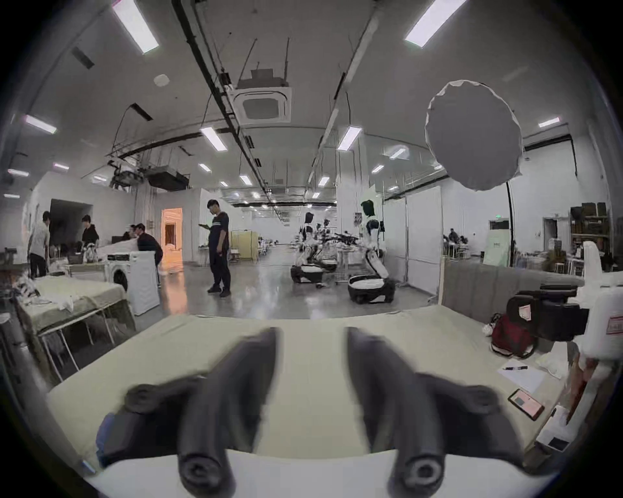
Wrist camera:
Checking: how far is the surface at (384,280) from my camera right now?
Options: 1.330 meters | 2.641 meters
2.641 meters
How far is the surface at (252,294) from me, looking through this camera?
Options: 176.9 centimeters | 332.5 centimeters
332.5 centimeters
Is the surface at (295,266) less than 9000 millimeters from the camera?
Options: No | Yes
Yes
